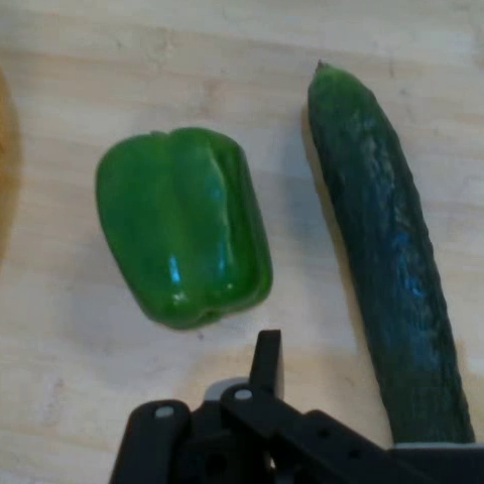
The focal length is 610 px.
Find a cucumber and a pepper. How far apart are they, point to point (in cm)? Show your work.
Cucumber: pixel (365, 170), depth: about 26.4 cm
Pepper: pixel (182, 222), depth: about 25.3 cm
Difference across the image: about 8.1 cm
Depth difference = 26.4 - 25.3 = 1.1 cm
Total distance = sqrt(difference across the image^2 + depth difference^2) = sqrt(8.1^2 + 1.1^2) = 8.2 cm
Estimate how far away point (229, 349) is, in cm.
30.1
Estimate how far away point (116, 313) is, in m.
0.311
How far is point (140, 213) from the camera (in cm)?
25.5
